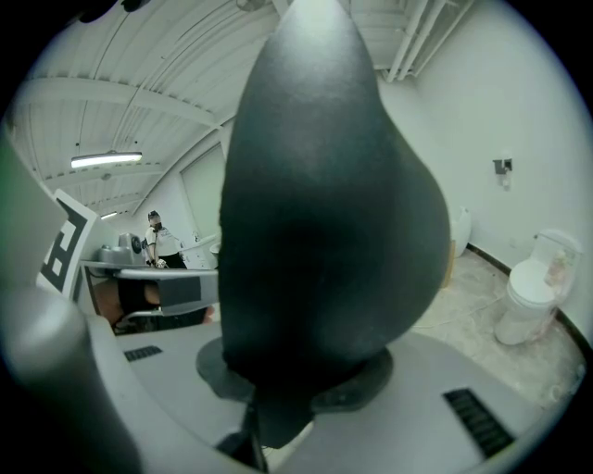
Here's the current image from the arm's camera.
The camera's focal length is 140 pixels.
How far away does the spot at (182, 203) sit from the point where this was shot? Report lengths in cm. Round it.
Roughly 265cm.
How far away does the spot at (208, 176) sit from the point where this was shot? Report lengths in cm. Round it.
Roughly 249cm.
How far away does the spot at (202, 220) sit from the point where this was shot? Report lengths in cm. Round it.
Roughly 283cm.
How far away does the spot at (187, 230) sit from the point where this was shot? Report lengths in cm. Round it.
Roughly 279cm.
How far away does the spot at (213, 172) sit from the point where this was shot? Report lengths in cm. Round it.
Roughly 244cm.
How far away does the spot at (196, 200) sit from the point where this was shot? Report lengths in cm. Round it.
Roughly 271cm.
